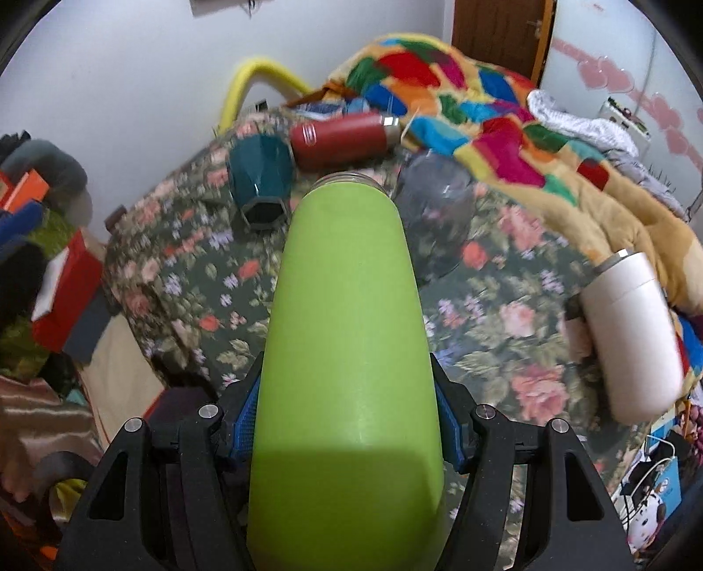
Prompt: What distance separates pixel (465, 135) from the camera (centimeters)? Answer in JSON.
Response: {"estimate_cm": 47.4}

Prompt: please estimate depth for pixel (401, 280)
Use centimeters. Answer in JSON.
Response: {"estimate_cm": 9.7}

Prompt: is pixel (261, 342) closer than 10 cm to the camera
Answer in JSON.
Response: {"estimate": false}

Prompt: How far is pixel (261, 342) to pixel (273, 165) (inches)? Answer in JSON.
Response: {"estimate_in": 6.6}

